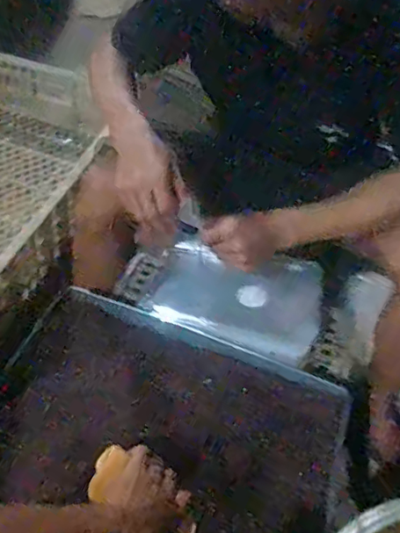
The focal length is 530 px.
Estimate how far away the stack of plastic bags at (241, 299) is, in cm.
87.1
